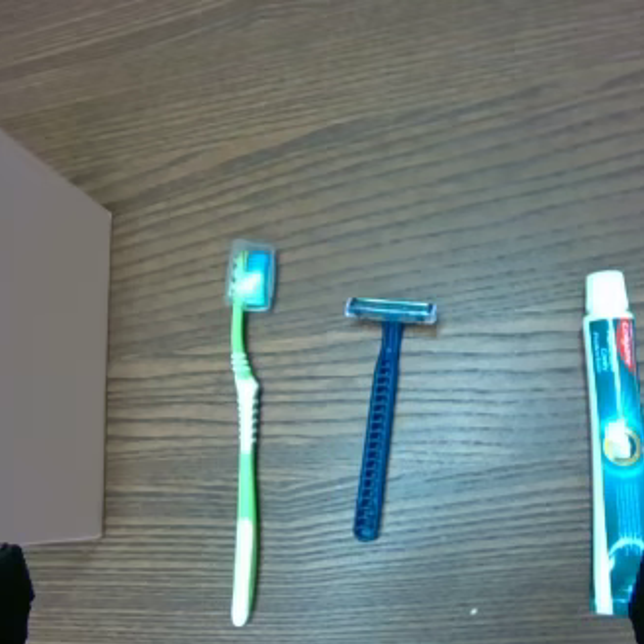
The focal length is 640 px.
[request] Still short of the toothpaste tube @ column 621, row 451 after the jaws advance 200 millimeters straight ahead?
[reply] no
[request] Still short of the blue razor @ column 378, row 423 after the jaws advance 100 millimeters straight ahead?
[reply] yes
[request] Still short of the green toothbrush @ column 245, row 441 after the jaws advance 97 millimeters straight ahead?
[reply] yes
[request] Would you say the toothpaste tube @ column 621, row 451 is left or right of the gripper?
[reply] Right!
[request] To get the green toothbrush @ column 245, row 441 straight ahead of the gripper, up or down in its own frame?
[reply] Down
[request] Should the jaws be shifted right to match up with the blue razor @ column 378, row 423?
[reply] yes
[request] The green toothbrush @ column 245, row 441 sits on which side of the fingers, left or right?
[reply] Left!
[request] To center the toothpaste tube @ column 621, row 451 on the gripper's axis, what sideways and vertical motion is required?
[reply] 124 millimeters to the right and 76 millimeters down
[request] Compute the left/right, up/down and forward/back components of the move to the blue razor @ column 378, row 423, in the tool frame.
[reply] 26 millimeters to the right, 86 millimeters down and 188 millimeters forward
